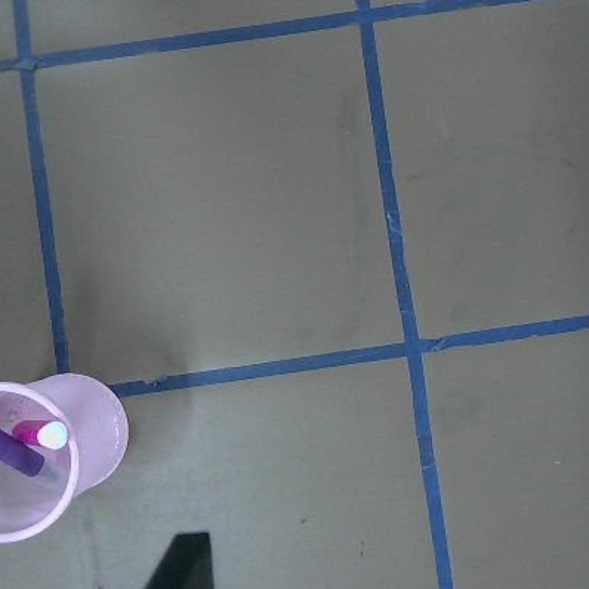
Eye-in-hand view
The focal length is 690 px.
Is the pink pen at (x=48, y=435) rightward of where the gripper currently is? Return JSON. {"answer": false}
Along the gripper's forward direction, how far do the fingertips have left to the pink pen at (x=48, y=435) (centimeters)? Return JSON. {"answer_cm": 20.7}
